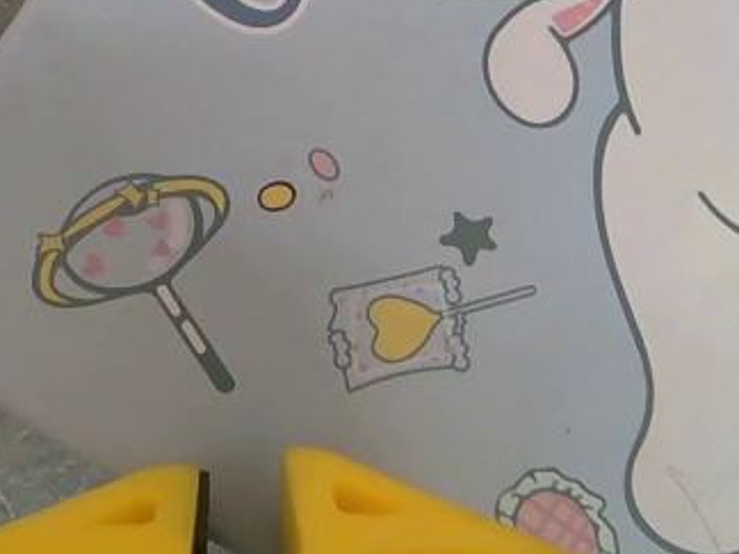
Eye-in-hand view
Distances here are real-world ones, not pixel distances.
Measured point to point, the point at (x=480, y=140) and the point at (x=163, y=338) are 6cm apart.
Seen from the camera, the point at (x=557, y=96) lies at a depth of 14cm.
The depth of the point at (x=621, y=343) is 14cm.
